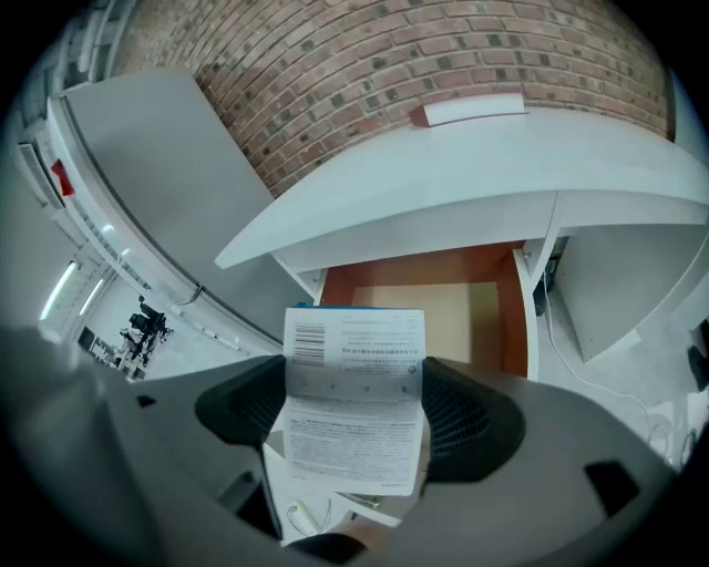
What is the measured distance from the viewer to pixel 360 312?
0.096 m

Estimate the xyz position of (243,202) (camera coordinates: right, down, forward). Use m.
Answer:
(-0.415, -0.301, 0.553)

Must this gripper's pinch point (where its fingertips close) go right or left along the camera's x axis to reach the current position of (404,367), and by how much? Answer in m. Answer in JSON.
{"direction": "right", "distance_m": 0.038}

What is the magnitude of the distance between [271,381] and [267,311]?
2.004 ft

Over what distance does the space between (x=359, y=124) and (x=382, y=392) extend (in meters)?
0.714

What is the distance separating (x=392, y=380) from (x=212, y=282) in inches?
22.70

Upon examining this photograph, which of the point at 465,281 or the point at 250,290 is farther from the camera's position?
the point at 250,290

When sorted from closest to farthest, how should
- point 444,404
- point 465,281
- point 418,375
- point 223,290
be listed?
point 444,404
point 418,375
point 465,281
point 223,290

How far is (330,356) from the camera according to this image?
9.0 centimetres

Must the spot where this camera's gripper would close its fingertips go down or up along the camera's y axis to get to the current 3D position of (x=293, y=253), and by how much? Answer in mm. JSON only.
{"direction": "up", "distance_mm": 86}

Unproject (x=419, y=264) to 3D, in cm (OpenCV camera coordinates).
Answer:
(11.4, -2.5, 26.4)

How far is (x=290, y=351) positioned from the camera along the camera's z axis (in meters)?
0.092

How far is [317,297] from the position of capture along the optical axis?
28.4cm

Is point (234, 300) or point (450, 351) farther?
point (234, 300)

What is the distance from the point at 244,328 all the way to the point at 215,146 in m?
0.695

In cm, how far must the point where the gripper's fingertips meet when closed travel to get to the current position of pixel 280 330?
63.4

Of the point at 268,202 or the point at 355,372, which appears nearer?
the point at 355,372

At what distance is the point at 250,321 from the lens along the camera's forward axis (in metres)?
0.540

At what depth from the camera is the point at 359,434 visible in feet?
0.258

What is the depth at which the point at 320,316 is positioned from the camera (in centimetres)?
9.6

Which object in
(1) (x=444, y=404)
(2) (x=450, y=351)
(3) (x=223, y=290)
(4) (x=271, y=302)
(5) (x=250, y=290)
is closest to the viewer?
(1) (x=444, y=404)

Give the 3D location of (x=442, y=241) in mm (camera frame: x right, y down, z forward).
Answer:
(75, -31, 125)

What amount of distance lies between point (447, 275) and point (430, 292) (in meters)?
0.048

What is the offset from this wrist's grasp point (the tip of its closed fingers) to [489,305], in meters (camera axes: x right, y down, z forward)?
(0.238, -0.010, 0.124)

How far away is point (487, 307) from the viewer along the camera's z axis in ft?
0.755

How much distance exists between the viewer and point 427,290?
29.9cm

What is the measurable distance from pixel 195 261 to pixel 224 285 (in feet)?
0.385
